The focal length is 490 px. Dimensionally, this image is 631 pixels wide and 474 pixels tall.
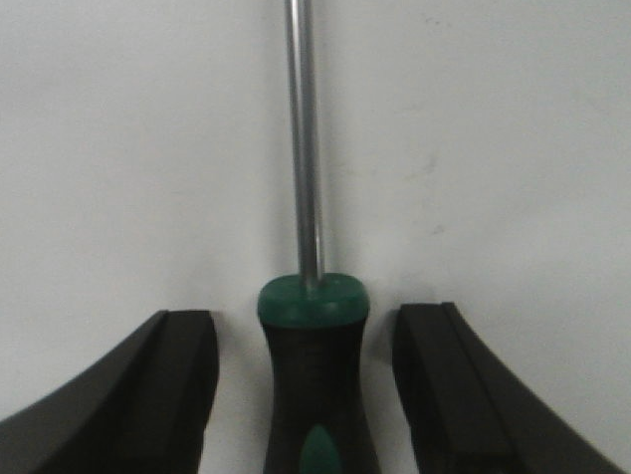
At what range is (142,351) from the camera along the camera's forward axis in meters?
0.096

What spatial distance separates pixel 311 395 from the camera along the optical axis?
0.106 metres

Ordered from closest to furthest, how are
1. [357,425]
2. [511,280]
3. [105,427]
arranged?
1. [105,427]
2. [357,425]
3. [511,280]

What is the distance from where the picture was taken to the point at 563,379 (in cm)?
13.6

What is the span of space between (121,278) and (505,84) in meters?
0.109

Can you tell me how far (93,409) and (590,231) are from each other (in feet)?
0.390

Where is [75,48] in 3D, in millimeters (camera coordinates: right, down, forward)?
(-59, -46, 118)

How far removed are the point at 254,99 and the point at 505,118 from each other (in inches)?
2.43

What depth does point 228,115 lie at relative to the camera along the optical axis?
0.121 m

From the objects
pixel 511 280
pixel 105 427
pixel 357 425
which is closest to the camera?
pixel 105 427

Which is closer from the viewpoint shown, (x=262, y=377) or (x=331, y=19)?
(x=331, y=19)

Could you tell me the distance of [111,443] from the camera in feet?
0.248

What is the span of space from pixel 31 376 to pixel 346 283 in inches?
3.66

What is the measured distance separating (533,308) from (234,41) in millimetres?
103

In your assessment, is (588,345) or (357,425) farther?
(588,345)

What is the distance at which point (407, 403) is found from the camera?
10.4 centimetres

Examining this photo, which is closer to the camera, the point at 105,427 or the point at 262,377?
the point at 105,427

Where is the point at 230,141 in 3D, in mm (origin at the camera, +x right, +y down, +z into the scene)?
(-21, -24, 123)

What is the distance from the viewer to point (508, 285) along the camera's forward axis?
131 millimetres

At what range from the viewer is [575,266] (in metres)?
0.129

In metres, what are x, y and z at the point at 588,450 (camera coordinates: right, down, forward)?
(0.038, 0.030, 0.071)

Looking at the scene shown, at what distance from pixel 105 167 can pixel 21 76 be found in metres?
0.030

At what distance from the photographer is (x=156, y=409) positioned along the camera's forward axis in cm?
8.3
